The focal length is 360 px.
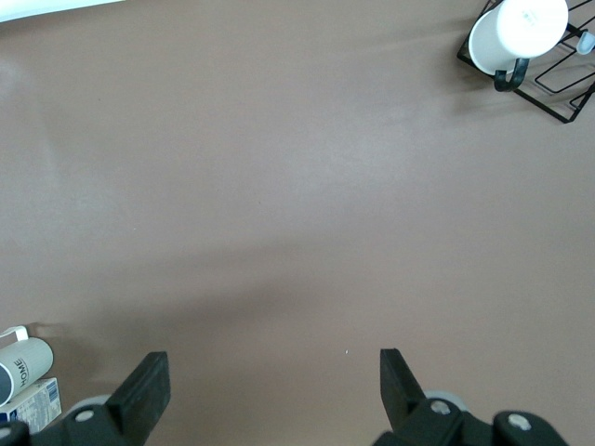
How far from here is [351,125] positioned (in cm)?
60.7

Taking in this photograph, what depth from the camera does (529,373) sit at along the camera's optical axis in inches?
25.12

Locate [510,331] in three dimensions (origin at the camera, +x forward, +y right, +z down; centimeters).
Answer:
(63.2, 37.4, 19.0)

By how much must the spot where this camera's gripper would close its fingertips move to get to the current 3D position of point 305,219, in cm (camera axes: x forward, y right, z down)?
(46.1, 2.0, -6.8)

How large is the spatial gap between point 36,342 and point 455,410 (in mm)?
755

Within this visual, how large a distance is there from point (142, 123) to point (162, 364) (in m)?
0.570

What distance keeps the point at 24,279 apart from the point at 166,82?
17.32 inches

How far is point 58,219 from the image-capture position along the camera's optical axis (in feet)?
2.086

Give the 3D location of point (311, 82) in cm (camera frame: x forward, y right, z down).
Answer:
(60.2, 2.0, -23.9)

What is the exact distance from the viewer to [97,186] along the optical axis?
629 millimetres

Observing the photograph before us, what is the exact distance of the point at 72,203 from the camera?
632 mm

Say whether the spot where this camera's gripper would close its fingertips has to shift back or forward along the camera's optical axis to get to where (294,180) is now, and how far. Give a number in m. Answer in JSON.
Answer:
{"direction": "forward", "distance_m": 0.455}

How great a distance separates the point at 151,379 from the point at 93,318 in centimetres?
62.2

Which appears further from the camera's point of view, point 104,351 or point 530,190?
point 104,351

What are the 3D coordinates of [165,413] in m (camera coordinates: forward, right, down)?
(0.663, -0.249, 0.351)

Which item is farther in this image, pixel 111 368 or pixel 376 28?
pixel 111 368

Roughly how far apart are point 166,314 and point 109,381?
0.563 feet

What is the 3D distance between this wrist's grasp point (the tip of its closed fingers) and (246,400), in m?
0.567

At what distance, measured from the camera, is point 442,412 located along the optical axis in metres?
0.101

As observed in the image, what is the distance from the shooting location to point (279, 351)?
64.7cm

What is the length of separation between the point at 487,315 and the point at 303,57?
0.549m

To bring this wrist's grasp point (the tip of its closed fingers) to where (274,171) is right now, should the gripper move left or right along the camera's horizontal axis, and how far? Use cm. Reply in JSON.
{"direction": "left", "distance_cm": 3.2}

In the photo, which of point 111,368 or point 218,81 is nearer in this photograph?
point 218,81

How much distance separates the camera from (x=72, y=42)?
0.607 metres

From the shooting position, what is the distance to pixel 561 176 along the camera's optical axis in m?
0.605
